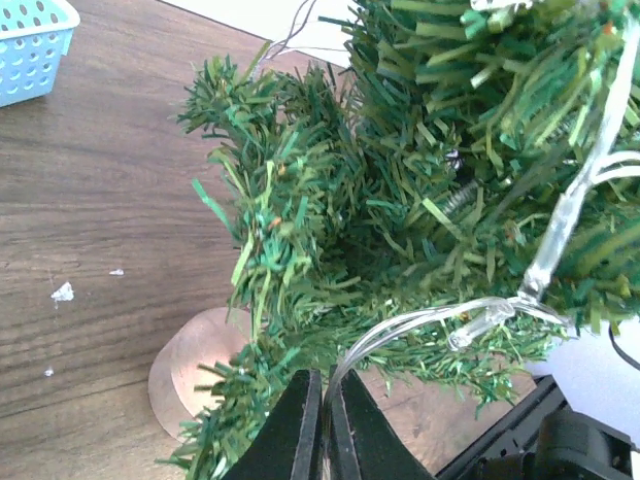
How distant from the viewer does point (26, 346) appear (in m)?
0.269

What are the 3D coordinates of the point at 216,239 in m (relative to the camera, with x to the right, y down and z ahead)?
(-0.105, 0.000, 0.414)

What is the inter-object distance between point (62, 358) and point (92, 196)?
14.7cm

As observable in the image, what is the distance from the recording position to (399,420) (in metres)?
0.427

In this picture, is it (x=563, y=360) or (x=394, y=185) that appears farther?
(x=563, y=360)

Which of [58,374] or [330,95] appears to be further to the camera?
[58,374]

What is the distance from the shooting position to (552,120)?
0.085 meters

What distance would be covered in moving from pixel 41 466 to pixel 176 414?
3.12 inches

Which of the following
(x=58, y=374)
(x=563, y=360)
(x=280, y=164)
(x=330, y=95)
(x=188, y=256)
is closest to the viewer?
(x=280, y=164)

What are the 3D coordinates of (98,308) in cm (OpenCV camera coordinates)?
(-17.1, 5.3, 30.9)

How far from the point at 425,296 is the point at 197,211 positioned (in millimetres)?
331

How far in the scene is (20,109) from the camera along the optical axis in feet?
1.184

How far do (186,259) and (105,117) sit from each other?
174 mm

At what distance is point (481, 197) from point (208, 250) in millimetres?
320

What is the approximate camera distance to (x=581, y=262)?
92 millimetres

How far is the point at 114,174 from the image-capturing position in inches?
15.07

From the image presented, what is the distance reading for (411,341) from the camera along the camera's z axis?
0.214m

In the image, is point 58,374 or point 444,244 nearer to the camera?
point 444,244

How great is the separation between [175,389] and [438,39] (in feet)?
0.846

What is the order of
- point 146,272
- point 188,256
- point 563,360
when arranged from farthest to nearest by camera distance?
point 563,360 > point 188,256 > point 146,272

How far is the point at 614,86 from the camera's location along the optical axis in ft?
0.256

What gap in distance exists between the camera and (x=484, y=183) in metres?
0.126

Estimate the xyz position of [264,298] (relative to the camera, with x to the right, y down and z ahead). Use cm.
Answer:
(-1.6, 1.7, 11.5)
